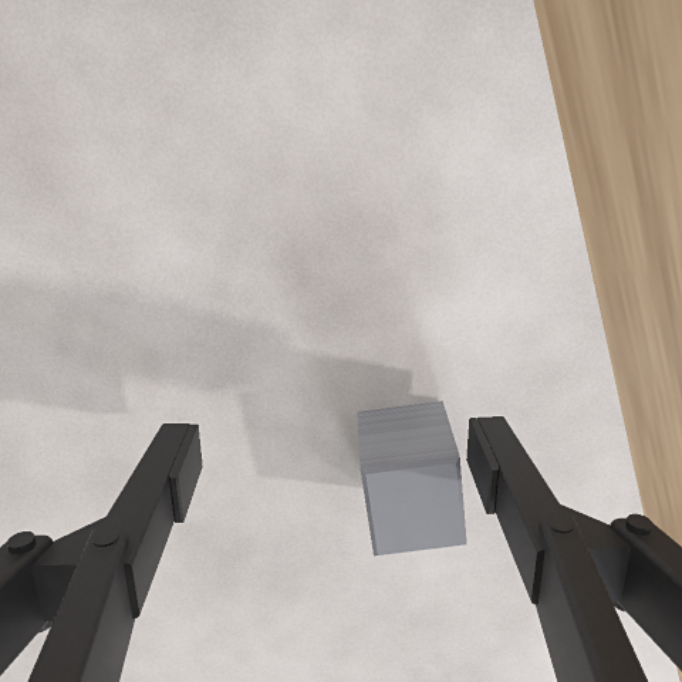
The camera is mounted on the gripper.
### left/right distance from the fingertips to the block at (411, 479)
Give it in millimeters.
19 mm right, roughly.

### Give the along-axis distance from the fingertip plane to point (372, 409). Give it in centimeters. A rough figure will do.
I'd say 2 cm.

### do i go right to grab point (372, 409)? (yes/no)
yes

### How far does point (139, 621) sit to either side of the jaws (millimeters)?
Estimate: 67 mm left.

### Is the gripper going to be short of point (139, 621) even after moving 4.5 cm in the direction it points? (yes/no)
no

